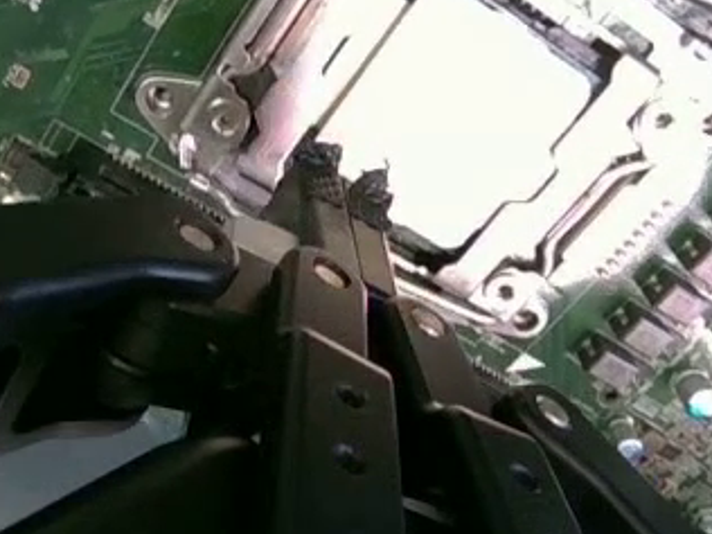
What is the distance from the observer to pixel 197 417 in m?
0.11

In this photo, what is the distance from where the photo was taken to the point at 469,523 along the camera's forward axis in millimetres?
89

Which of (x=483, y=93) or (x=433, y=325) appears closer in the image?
(x=433, y=325)

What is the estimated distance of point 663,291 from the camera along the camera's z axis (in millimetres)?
198

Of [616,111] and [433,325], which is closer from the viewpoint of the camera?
[433,325]

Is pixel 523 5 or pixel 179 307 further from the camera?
pixel 523 5

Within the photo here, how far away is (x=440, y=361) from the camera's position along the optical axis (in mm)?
118

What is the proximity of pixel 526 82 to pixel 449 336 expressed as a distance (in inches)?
2.48

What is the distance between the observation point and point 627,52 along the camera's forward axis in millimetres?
170

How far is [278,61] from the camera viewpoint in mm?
164

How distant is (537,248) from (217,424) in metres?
0.10

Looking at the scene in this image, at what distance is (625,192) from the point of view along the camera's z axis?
0.19 meters

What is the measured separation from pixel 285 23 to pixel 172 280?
0.242 ft

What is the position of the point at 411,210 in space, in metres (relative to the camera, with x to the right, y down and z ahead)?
(0.010, -0.011, 0.180)

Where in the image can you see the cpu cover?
[663,143]

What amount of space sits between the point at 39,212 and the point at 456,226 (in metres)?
0.10

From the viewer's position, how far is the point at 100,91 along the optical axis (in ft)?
0.56

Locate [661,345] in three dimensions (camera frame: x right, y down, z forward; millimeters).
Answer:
(66, 17, 203)
